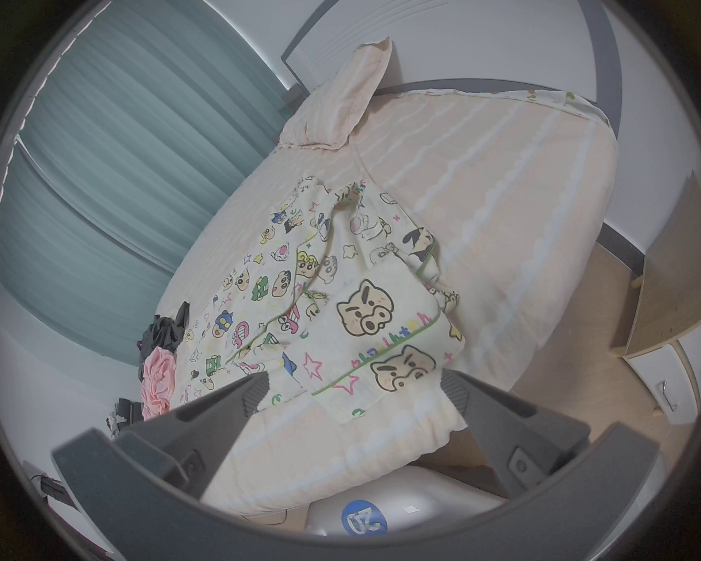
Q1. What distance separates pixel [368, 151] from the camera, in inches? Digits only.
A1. 14.5

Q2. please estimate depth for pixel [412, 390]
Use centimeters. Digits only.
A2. 14.6

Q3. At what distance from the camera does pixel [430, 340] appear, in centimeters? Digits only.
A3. 13.4

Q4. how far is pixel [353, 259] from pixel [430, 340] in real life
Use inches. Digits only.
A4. 5.2

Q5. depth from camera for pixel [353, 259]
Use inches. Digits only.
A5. 9.0

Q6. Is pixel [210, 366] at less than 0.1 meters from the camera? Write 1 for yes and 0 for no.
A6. 0

